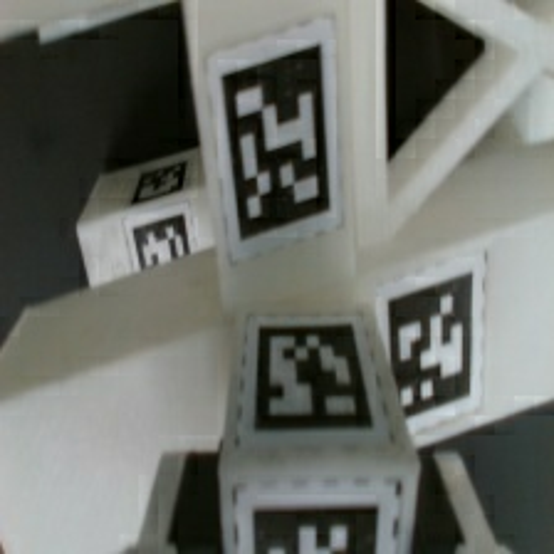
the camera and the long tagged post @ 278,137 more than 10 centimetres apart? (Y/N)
N
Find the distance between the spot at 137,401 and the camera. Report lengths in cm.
9.4 centimetres
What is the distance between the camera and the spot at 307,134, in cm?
8.6 centimetres
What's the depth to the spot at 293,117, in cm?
8.6 centimetres
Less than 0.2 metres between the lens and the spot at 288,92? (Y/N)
Y
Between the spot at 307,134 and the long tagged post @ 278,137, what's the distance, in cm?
0.7 centimetres
